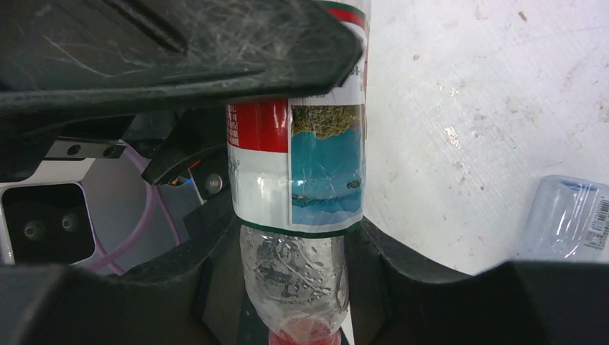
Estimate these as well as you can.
Estimate depth: the spot at pixel <448, 141>. (in m) A rough figure will do. Answer in JSON.
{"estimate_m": 0.35}
Q: distance between the spot at pixel <383, 80> and the spot at pixel <556, 31> (m)? A rough figure will do. Answer in JSON.
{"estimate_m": 0.18}
Depth of the spot at pixel <383, 80> from the viewer (m)? A rough figure will do. Answer in JSON.
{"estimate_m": 0.38}
Need depth of the spot at pixel <458, 72> from the camera. (in m) A rough figure will do. Answer in JSON.
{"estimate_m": 0.35}
